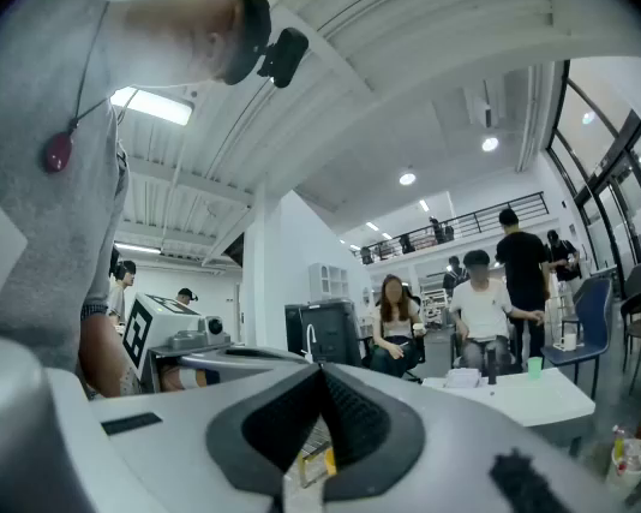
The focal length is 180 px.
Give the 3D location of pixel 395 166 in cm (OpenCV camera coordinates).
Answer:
(257.9, -318.2, 577.3)

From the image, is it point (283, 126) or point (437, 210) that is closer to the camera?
point (283, 126)

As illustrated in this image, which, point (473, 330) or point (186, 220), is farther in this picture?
point (186, 220)

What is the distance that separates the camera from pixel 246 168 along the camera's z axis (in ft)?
6.43

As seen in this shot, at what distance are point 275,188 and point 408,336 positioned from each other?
2.07m

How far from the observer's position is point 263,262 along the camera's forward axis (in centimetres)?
179.0

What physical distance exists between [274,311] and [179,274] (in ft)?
12.38

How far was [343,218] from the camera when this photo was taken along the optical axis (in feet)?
25.48

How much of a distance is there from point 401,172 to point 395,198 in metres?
1.08

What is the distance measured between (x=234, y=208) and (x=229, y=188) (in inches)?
19.84

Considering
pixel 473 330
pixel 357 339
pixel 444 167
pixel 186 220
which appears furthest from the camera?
pixel 444 167

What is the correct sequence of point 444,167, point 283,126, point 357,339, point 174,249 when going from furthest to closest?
point 444,167 → point 174,249 → point 357,339 → point 283,126

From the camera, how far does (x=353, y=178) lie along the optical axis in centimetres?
633.1

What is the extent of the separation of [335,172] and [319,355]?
5.88 metres

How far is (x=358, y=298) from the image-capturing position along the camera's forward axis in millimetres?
4435

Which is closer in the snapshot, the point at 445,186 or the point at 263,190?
the point at 263,190

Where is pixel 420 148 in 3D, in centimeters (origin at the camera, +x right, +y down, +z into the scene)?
(315.9, -352.8, 497.1)

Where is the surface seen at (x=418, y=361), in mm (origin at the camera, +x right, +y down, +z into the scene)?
(876, 917, 1330)

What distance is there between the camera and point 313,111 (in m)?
1.40

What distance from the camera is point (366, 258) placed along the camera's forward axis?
749.4cm

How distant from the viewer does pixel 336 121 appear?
4.504 feet

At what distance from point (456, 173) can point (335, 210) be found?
505.4 centimetres

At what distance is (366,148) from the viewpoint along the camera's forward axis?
510.2 cm
